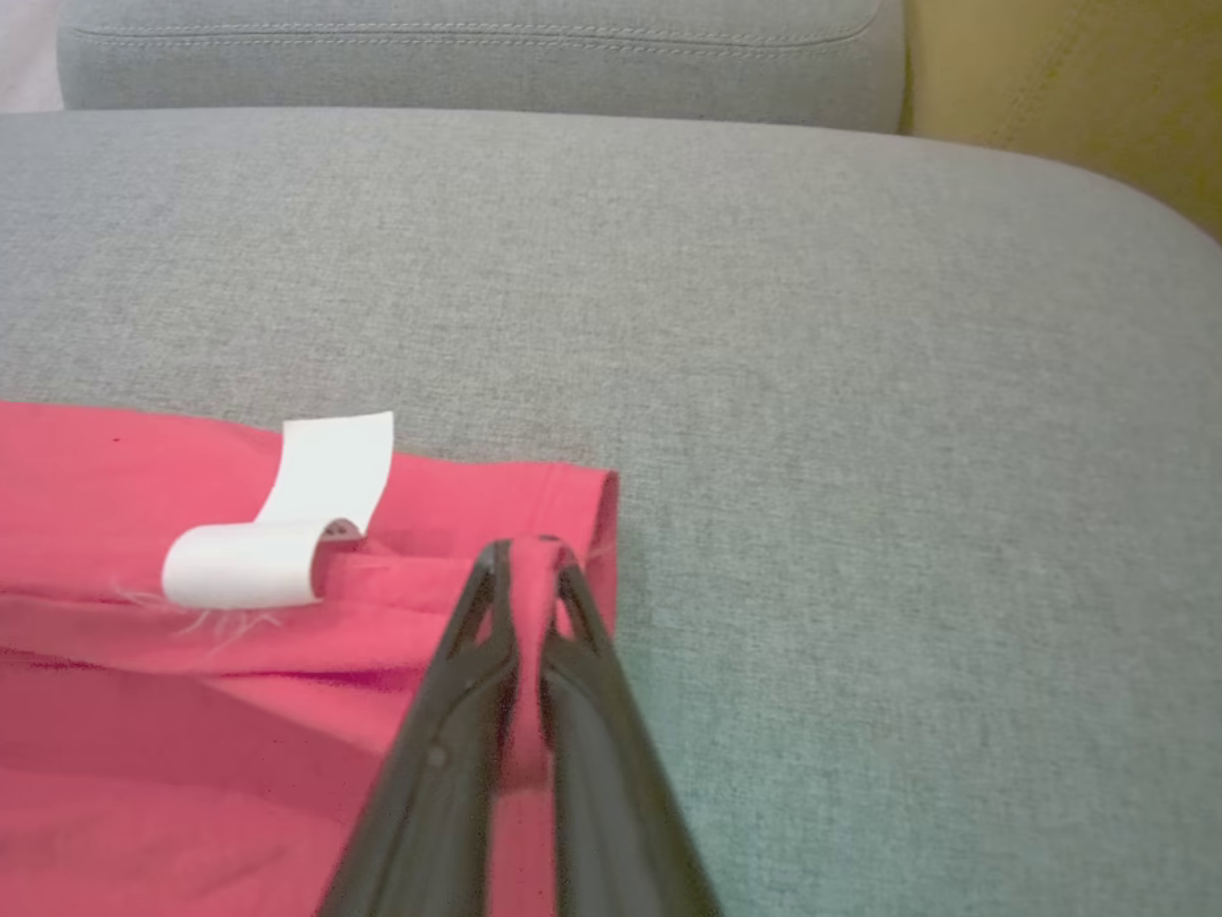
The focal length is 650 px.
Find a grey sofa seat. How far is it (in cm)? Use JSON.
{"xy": [754, 50], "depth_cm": 35.1}
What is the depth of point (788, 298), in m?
0.22
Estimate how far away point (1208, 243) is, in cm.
25.2
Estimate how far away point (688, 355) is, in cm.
20.4
